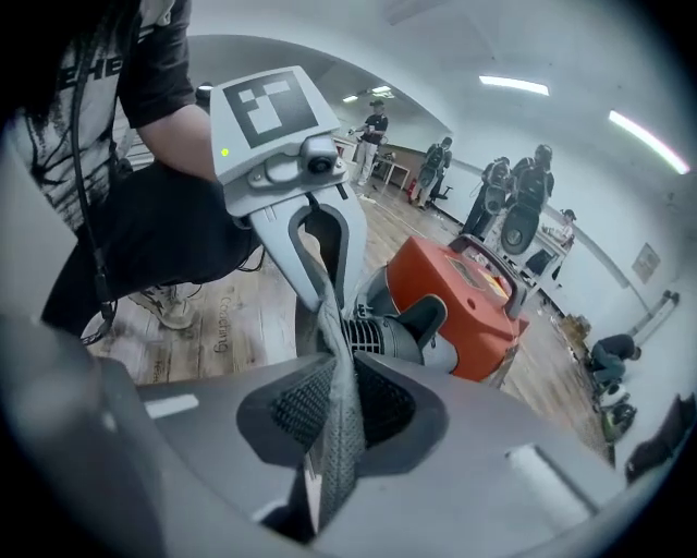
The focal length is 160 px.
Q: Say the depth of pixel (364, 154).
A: 8.7 feet
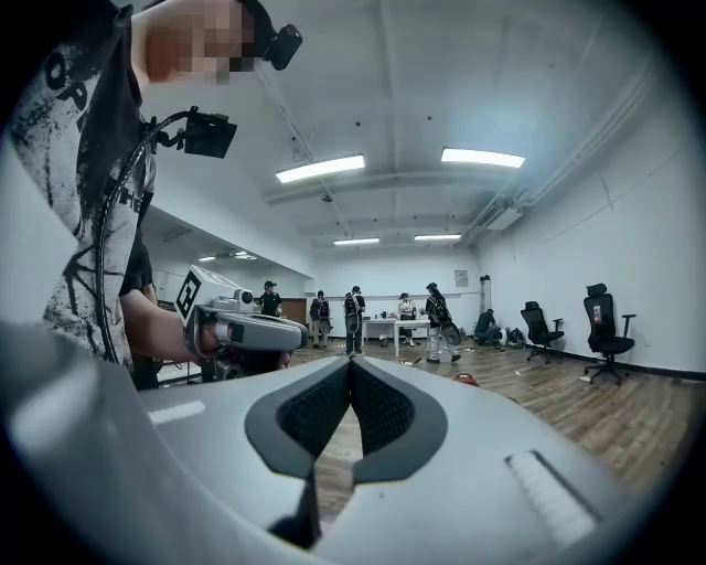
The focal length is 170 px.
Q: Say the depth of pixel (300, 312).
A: 18.6 feet
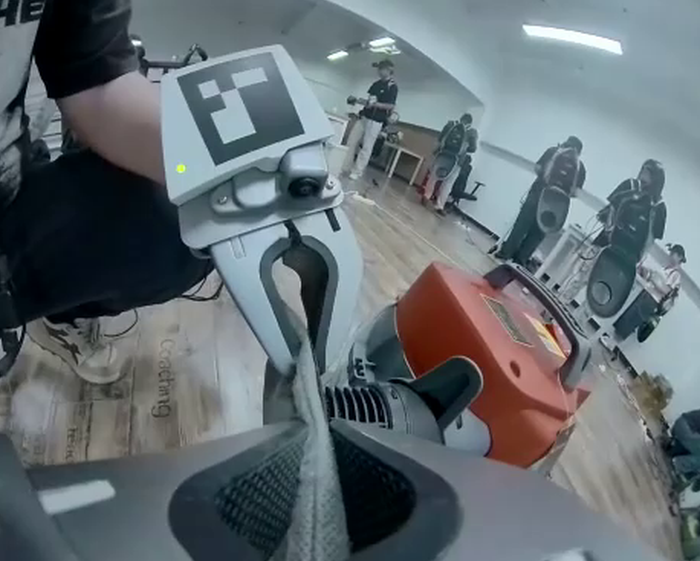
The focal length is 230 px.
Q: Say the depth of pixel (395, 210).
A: 7.8 feet
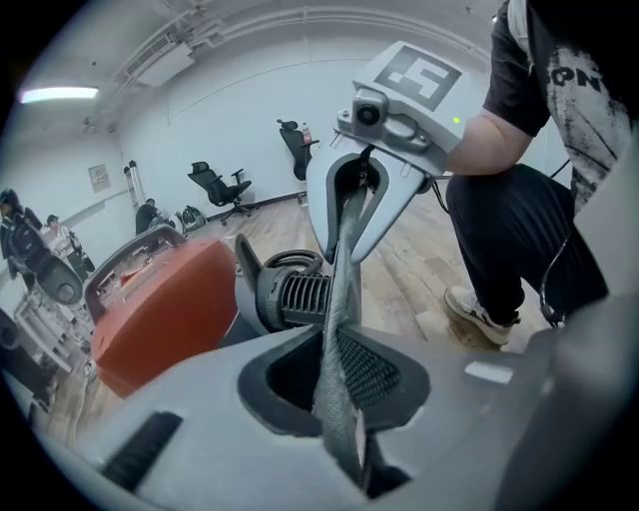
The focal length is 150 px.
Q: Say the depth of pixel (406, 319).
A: 1.4 feet
